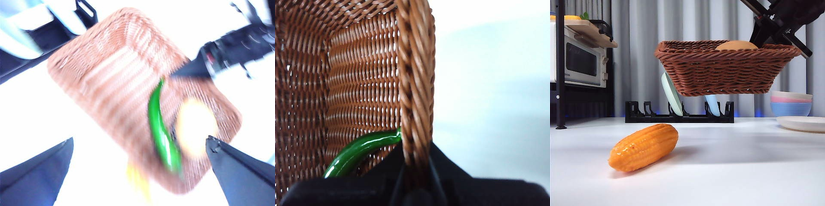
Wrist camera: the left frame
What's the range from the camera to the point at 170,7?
63.1 cm
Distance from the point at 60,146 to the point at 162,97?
31.2 cm
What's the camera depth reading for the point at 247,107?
50.0 cm
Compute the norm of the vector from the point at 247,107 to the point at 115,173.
36.4 cm
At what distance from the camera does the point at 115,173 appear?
39.1 cm
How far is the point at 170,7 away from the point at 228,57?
47.0 cm
